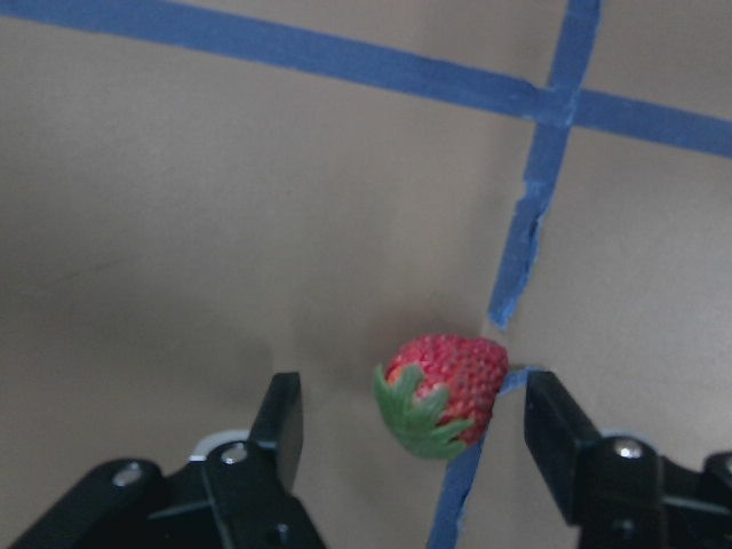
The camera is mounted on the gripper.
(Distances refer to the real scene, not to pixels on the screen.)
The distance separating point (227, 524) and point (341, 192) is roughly nine centimetres.
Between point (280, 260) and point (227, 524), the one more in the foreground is point (227, 524).
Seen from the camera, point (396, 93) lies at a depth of fourteen centimetres.
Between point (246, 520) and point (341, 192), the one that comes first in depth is point (246, 520).
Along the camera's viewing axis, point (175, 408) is sixteen centimetres out.
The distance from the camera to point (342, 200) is fifteen centimetres.
